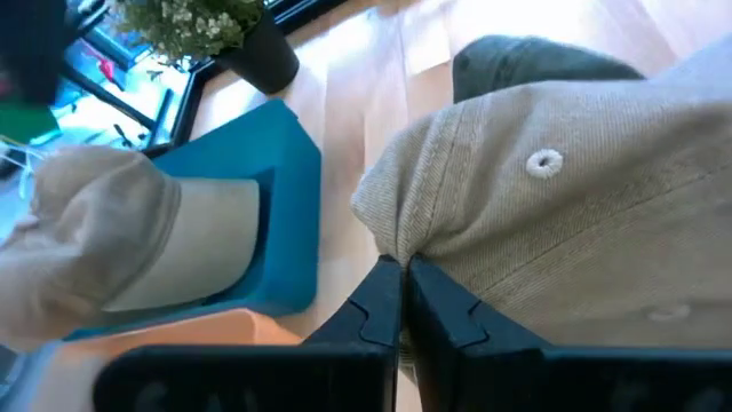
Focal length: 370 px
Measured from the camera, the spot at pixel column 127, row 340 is 30.0 centimeters away.
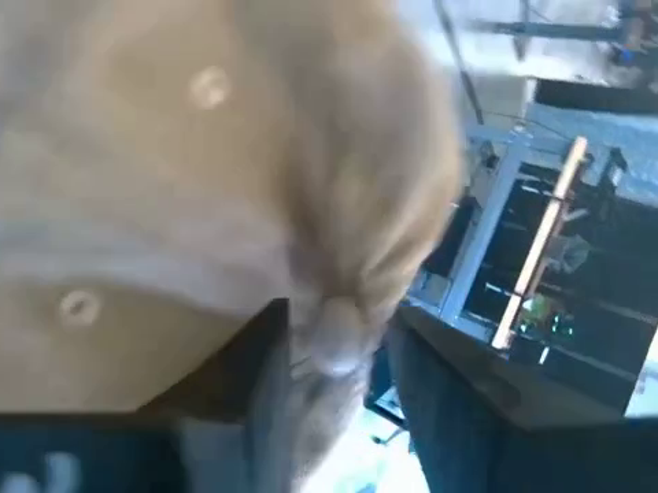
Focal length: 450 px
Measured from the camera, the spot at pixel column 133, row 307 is 10.4 centimeters away.
